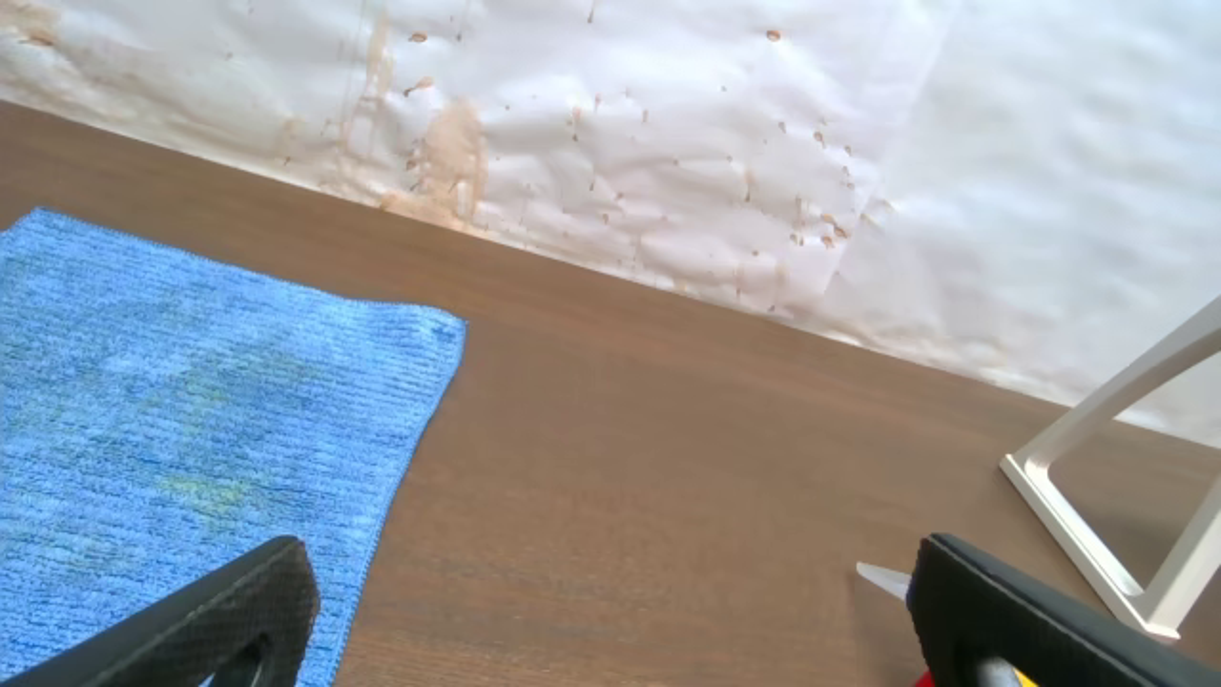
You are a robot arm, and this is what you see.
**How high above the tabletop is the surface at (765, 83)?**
20.9 cm

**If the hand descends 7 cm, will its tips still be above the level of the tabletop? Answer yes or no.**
yes

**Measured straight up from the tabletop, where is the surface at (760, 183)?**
12.6 cm

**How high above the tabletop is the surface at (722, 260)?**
4.5 cm

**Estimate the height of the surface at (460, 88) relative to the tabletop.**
12.7 cm

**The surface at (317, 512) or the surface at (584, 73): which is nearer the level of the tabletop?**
the surface at (317, 512)

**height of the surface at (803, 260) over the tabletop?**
6.9 cm

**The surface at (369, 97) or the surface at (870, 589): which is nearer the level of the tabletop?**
the surface at (870, 589)

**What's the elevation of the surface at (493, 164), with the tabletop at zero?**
6.9 cm

